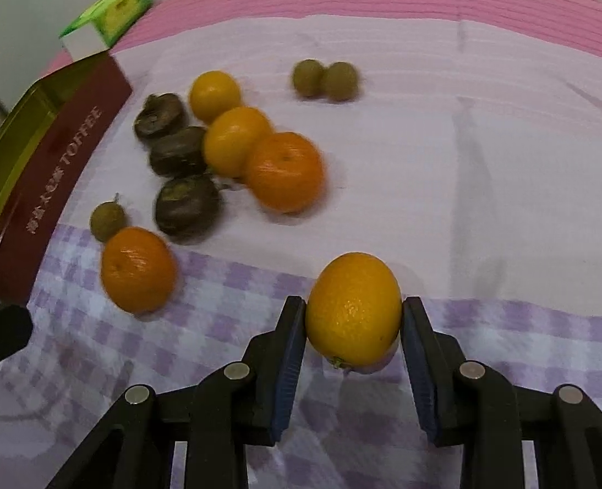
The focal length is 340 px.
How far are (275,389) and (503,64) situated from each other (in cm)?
24.9

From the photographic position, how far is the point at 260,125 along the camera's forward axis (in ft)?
0.550

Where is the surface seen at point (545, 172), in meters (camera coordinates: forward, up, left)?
(0.144, 0.037, -0.130)

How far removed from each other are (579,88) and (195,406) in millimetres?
282

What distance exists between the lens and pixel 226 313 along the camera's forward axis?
154mm

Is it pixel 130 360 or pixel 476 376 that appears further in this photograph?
pixel 130 360

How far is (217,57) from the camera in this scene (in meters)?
0.264

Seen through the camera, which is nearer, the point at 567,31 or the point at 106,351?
the point at 106,351

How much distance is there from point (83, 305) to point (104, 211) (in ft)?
0.194

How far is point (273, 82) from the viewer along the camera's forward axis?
22.5 cm

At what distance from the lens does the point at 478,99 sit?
0.176 meters

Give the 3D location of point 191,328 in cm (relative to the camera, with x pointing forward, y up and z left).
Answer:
(15.5, -4.0, 5.3)

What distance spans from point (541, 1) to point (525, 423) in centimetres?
39.2

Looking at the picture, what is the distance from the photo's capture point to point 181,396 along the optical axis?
0.261 feet

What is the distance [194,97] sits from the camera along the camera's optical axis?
0.195 meters

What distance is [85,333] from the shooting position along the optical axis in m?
0.168

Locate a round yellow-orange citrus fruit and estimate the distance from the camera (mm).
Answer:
(353,310), 104 mm

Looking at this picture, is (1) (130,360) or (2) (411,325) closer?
(2) (411,325)
